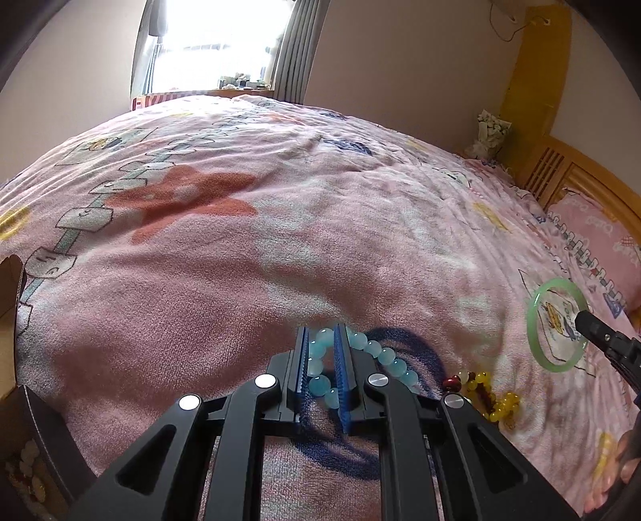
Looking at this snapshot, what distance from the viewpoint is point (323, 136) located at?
0.549 metres

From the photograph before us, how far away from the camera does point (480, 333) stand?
0.578ft

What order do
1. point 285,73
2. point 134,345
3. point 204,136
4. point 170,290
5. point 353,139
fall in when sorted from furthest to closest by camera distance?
point 285,73 > point 353,139 > point 204,136 > point 170,290 > point 134,345

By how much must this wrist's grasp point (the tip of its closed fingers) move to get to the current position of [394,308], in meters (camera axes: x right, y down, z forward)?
(0.056, -0.011, 0.046)

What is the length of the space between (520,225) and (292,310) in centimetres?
70.5

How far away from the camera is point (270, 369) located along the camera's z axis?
0.088 m

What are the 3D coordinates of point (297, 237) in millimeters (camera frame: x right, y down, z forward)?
(-18, -31, 200)

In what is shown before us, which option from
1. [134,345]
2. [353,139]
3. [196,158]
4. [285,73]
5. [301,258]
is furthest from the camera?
[285,73]

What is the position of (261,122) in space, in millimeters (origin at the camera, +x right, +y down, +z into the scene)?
(-144, -383, 519)

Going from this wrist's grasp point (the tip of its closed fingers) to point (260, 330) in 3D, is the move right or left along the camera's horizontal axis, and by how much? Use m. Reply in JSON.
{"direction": "left", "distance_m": 0.033}

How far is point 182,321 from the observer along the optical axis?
0.406 ft

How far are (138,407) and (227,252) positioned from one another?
12.1 cm

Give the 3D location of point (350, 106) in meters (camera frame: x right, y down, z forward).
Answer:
(0.221, -1.187, 1.418)

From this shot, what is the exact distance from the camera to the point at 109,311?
0.109 meters

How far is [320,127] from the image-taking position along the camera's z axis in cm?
63.6

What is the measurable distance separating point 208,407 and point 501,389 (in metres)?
0.210

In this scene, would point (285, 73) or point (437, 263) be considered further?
point (285, 73)

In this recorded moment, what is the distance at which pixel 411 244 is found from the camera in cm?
24.9

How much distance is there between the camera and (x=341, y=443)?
4.14 inches

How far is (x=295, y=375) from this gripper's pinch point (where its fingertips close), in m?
0.047

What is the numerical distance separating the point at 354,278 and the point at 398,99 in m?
1.754

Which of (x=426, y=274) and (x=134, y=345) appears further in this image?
(x=426, y=274)

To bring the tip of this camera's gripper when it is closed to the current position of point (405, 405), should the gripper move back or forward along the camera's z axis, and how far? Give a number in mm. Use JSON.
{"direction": "back", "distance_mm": 64}

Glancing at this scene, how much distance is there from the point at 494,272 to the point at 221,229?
0.308m

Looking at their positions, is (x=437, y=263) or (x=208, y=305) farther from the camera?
(x=437, y=263)

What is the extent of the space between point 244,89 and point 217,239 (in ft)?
5.920

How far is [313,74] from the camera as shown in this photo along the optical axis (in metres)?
1.289
